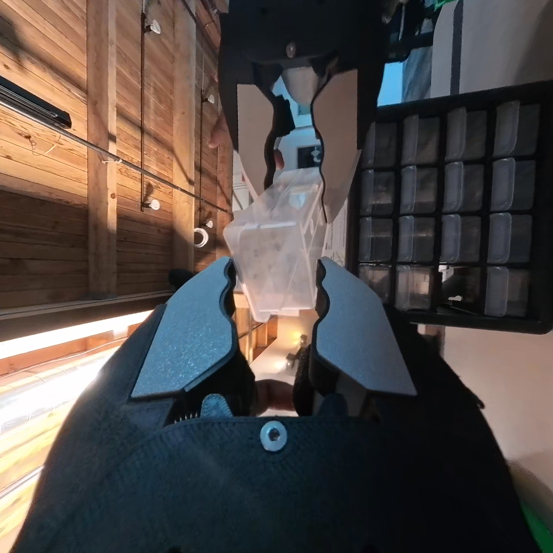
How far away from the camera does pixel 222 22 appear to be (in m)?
0.14

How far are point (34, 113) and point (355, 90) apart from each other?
2.55 metres

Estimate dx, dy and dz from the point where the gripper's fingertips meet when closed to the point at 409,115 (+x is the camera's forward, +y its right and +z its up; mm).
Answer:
(135, 161, 184)

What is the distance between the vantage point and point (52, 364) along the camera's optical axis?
170.6cm

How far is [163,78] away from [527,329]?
454.9cm

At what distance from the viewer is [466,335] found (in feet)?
1.39

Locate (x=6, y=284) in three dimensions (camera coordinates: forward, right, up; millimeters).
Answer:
(1813, -2110, -60)

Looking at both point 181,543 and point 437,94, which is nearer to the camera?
point 181,543

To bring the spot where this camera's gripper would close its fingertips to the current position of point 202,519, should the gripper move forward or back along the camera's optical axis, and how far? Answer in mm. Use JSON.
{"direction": "back", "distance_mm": 105}

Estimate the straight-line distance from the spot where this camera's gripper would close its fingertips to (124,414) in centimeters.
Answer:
10.4

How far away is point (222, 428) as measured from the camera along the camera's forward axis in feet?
0.17

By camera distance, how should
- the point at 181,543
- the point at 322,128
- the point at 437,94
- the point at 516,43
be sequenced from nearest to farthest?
the point at 181,543, the point at 322,128, the point at 516,43, the point at 437,94

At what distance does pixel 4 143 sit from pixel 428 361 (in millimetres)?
2920

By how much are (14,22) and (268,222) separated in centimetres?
330.0

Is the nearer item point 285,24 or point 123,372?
point 123,372

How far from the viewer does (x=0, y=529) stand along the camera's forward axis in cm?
181.0

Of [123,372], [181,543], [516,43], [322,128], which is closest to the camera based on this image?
[181,543]

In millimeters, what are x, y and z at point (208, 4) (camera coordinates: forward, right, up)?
(3762, -1095, 4411)

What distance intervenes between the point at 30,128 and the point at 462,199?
301.2 cm

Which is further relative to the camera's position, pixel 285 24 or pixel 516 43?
pixel 516 43

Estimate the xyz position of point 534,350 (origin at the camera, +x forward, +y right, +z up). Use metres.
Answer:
(0.271, 0.302, -0.087)

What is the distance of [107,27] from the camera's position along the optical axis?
224.1 cm

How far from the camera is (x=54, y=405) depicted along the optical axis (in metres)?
1.47

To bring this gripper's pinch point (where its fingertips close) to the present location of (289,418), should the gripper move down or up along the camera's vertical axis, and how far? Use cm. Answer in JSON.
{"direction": "down", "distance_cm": 4.2}

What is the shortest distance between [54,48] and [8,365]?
2734mm

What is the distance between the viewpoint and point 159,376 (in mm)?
66

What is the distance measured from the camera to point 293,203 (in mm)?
131
